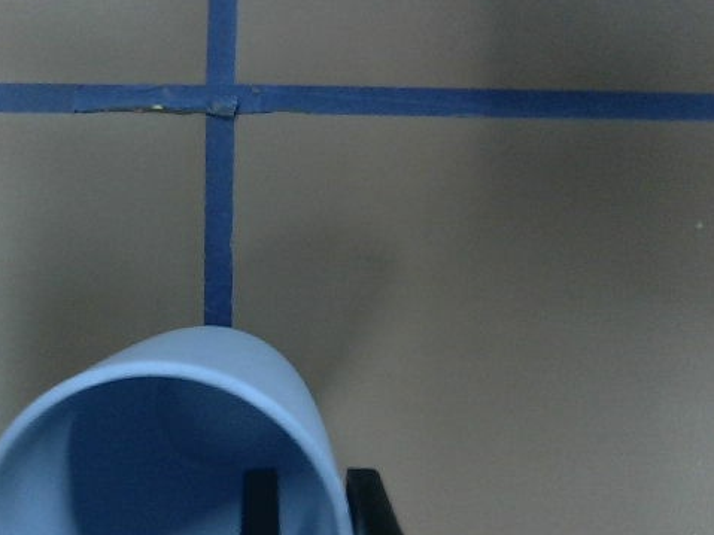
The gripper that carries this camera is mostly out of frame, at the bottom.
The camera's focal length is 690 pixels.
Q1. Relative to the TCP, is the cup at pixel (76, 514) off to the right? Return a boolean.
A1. false

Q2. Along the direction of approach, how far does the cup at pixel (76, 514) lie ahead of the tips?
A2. Estimated 3.0 cm.

